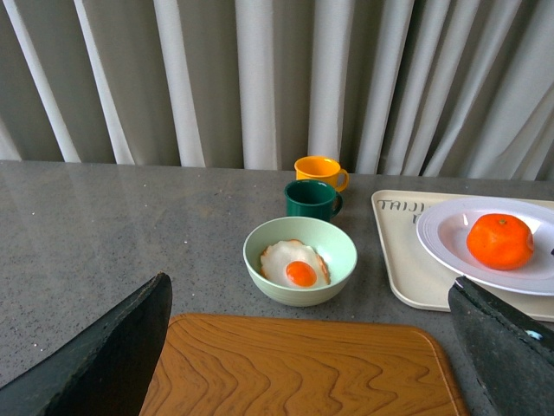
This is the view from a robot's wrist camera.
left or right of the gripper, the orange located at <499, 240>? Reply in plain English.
In the photo, the orange located at <499, 240> is found to the right of the gripper.
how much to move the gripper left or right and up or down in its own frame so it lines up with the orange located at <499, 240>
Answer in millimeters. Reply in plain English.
In the tool frame, pointing the fingers straight at the orange located at <499, 240> calls for a shift of 263mm right and 167mm down.
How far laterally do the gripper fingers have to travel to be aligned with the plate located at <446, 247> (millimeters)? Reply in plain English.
The side-to-side move that centers the gripper on the plate located at <446, 247> is 227mm right.
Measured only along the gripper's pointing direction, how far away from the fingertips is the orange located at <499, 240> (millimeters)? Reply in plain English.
The forward distance from the fingertips along the approach axis to the orange located at <499, 240> is 266mm.
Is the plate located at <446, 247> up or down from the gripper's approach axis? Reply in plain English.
To aim directly at the plate located at <446, 247>, the end effector must shift, in its own frame, down.
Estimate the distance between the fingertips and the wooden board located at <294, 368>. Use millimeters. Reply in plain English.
The wooden board located at <294, 368> lies roughly 244mm from the fingertips.
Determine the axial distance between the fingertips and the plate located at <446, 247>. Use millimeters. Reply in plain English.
Along where the gripper points, the separation between its tips and the plate located at <446, 247> is 311mm.
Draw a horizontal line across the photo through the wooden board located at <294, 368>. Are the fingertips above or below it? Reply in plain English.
In the photo, the fingertips are above the wooden board located at <294, 368>.
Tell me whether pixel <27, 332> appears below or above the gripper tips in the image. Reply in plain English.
In the image, pixel <27, 332> is below the gripper tips.
